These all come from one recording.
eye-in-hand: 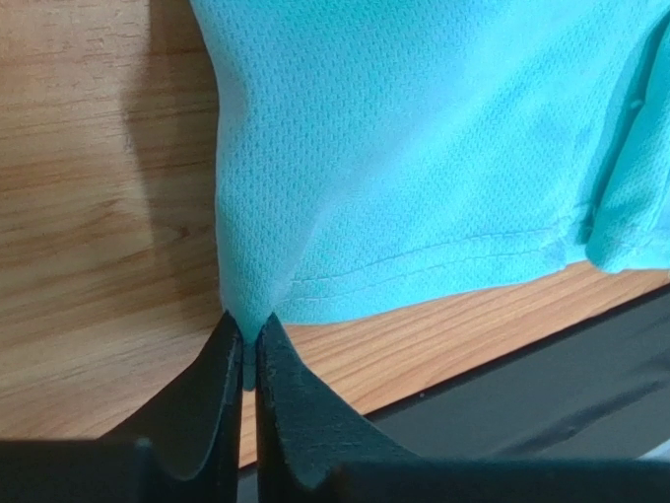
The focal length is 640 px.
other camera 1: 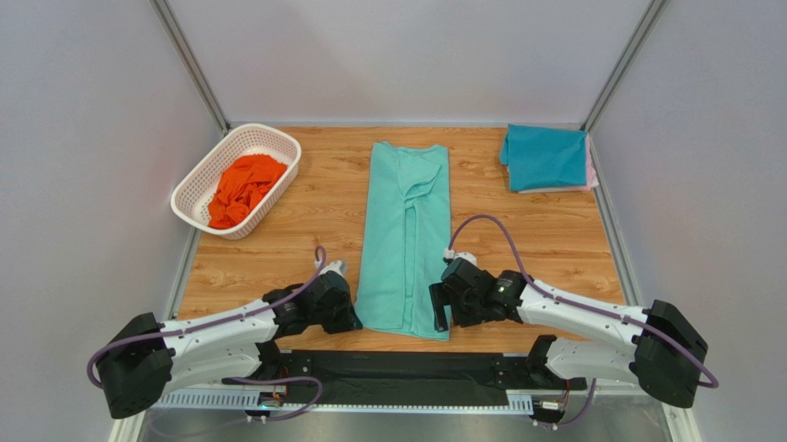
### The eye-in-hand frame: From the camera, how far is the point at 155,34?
about 107 mm

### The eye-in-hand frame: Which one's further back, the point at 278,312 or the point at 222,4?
the point at 278,312

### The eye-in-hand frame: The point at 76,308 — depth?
about 124 mm

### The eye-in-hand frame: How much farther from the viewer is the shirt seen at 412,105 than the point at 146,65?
about 30 mm

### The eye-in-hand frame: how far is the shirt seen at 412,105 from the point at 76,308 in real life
about 82 mm

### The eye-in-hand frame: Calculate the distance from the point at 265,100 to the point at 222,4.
about 19 mm

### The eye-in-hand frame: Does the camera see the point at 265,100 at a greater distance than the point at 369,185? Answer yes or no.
no

